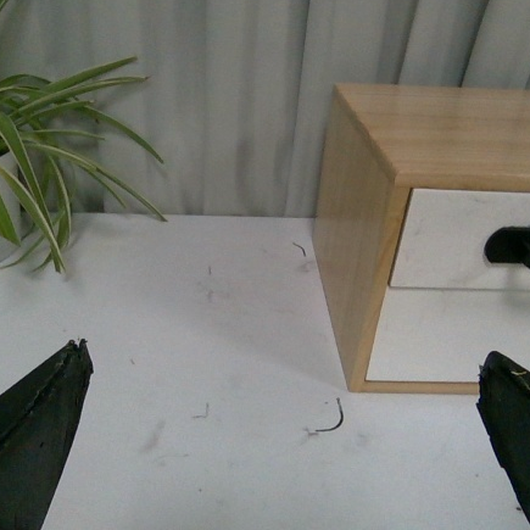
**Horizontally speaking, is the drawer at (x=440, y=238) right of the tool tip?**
yes

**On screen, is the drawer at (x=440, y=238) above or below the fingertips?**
above

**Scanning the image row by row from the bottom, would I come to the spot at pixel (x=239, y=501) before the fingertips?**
yes

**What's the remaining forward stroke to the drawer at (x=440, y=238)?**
217 mm

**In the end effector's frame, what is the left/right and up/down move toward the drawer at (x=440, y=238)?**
135 mm right, 96 mm down

